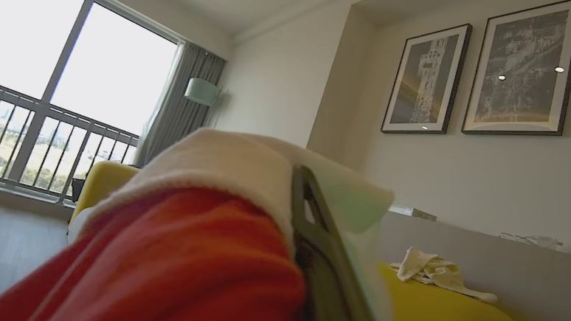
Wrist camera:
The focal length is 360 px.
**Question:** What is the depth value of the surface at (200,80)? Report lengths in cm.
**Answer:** 329.3 cm, roughly.

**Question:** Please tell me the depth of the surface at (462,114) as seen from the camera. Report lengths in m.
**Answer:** The depth is 1.677 m.

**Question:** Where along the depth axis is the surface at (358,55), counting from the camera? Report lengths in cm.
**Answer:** About 227.7 cm from the camera.

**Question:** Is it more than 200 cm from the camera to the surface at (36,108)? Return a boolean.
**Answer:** True

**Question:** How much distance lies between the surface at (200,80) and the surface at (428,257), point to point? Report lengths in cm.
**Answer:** It's about 265.8 cm.

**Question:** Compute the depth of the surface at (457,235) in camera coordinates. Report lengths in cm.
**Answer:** Somewhere near 121.2 cm.

